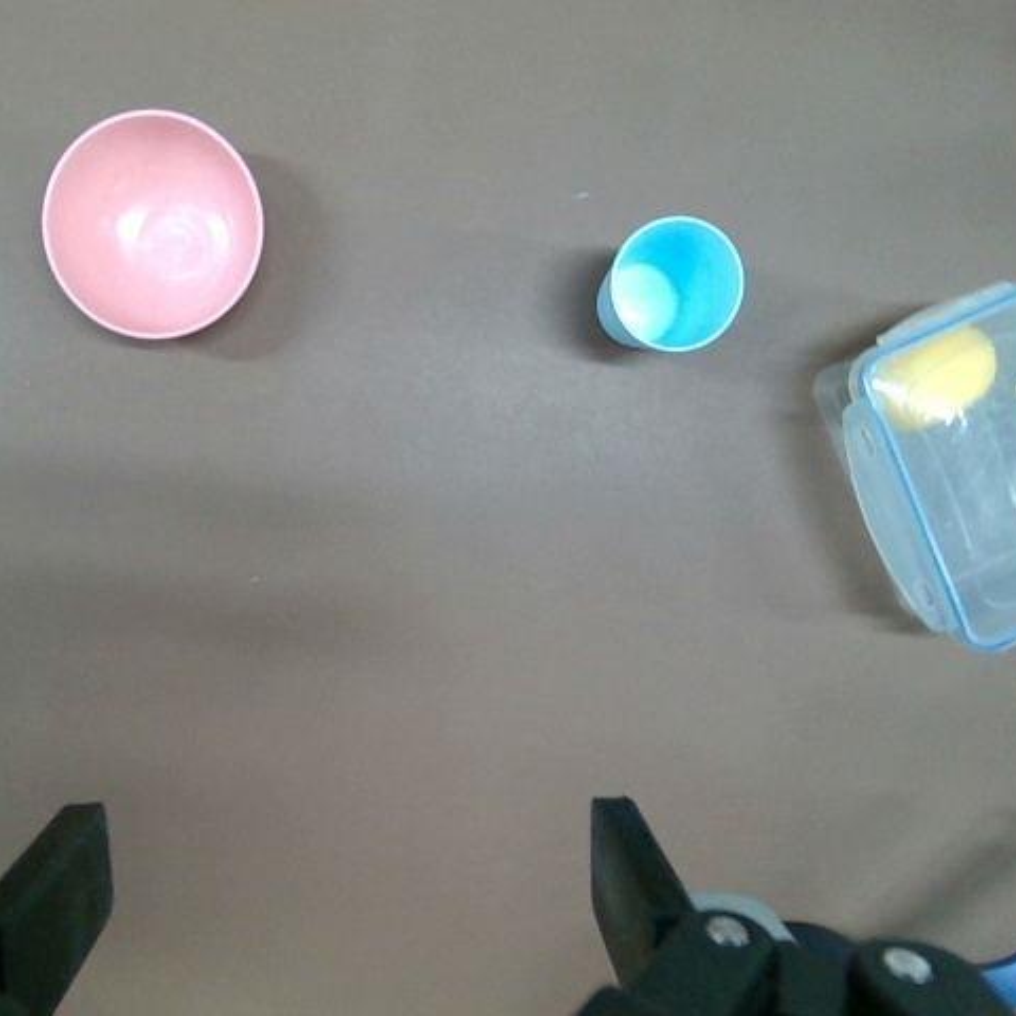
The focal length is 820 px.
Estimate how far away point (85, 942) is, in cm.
14.0
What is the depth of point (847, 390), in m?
0.518
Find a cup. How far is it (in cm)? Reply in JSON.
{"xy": [672, 291], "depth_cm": 53.5}
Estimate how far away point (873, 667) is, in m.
0.568
